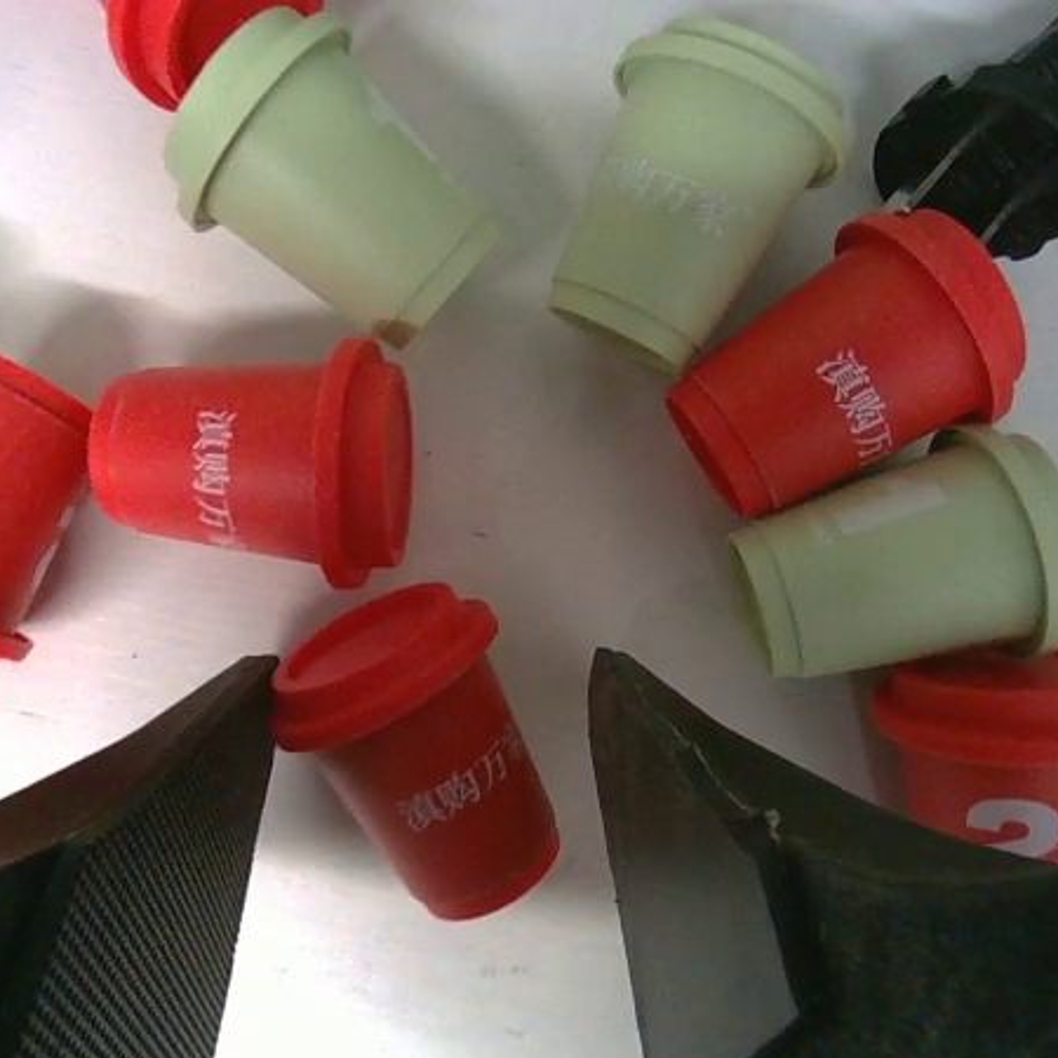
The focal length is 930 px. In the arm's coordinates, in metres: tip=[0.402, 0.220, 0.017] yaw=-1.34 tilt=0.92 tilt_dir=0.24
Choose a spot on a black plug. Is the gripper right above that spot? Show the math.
Black plug: at (995, 151)
Spot straight below the gripper: (399, 681)
Offset right in the image ≈ 0.087 m
Offset up in the image ≈ 0.078 m
Image right, in the arm's axes = (cos(yaw), sin(yaw)) = (cos(-1.34), sin(-1.34)) = (0.229, -0.973)
Image up, in the arm's axes = (-sin(yaw), cos(yaw)) = (0.973, 0.229)
Move = offset right × image right + offset up × image up = 0.087 × (0.229, -0.973) + 0.078 × (0.973, 0.229) = (0.096, -0.067) m
Target = tip + move = (0.402, 0.220) + (0.096, -0.067) = (0.498, 0.153) m
Length of the move = √(0.096² + (-0.067)²) = 0.117 m
Lined up (within 0.02 m)? 0.117 ≥ 0.02, so no
